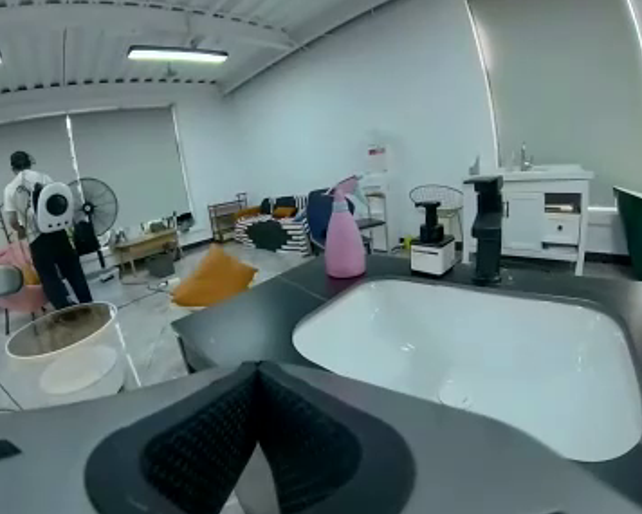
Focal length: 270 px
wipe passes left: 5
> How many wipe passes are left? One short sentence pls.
There are 5 wipe passes left.
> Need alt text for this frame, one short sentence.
A gripper's view of a white basin in a dark countertop, with a person standing across a bright room.
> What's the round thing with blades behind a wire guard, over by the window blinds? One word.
Fan
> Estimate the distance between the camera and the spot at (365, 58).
9.1ft
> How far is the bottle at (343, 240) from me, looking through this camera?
1.9ft
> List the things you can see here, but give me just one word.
Sink
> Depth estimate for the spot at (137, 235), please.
11.7ft
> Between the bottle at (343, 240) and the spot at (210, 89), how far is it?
16.4ft
